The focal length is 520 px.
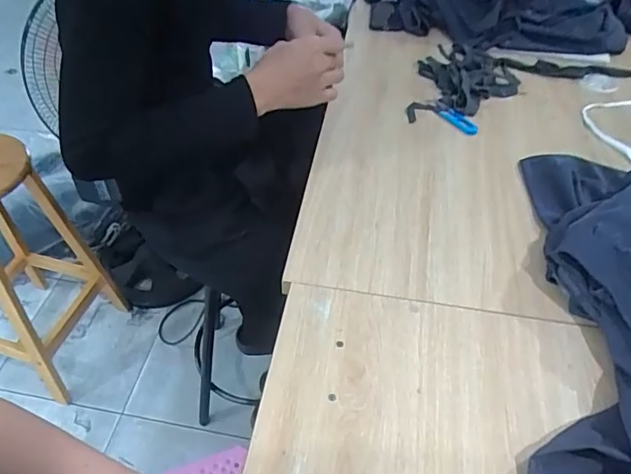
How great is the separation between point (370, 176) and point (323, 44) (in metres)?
0.210

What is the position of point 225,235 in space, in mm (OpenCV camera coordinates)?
(-147, -2, 829)

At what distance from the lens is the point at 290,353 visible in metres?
0.570

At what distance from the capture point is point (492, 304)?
2.081 ft

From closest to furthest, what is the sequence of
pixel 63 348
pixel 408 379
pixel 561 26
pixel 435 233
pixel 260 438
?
pixel 260 438 < pixel 408 379 < pixel 435 233 < pixel 561 26 < pixel 63 348

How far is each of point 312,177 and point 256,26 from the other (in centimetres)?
31.7

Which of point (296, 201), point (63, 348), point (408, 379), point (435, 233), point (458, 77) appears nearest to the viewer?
point (408, 379)

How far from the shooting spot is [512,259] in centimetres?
69.4

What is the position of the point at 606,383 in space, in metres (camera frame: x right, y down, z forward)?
(0.305, 0.155, 0.572)

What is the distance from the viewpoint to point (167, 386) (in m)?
1.377

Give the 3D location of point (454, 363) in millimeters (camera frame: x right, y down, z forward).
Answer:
(150, 138, 577)

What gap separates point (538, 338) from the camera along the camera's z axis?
603mm

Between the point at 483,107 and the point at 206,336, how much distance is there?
32.52 inches

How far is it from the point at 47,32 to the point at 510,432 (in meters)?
1.019

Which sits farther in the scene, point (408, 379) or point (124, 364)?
point (124, 364)

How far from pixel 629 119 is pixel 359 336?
64.2 centimetres

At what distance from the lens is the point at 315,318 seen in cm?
60.6

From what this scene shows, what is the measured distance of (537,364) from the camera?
579 mm

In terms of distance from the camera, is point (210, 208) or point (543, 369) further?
point (210, 208)

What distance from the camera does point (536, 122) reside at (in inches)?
36.29

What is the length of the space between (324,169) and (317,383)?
0.356 meters

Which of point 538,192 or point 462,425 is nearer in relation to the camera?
point 462,425

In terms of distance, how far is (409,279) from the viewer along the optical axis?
656mm
